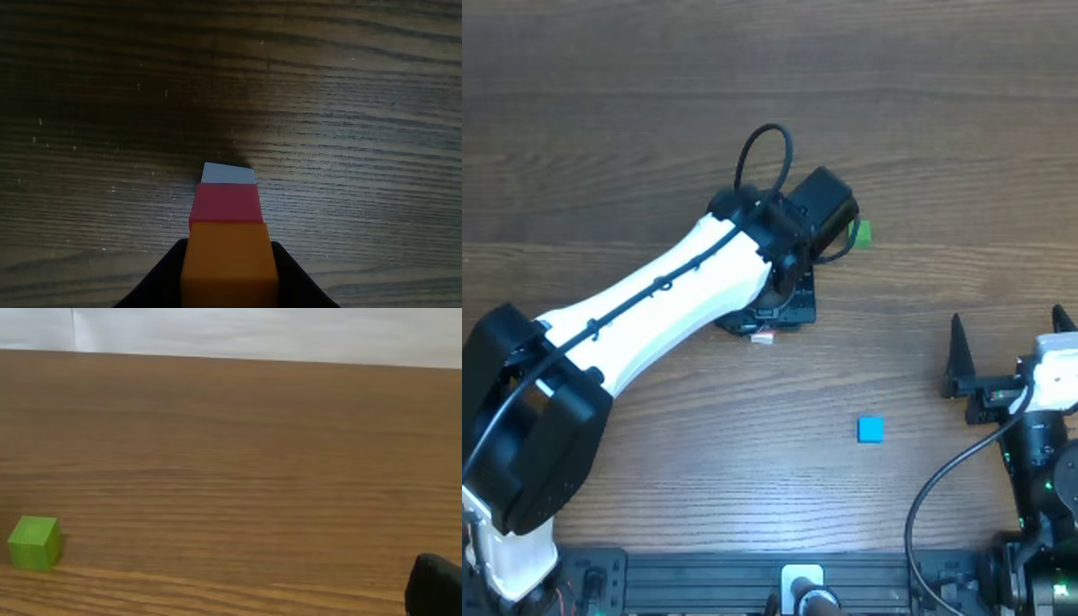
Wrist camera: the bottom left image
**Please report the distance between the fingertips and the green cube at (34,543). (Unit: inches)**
9.3 in

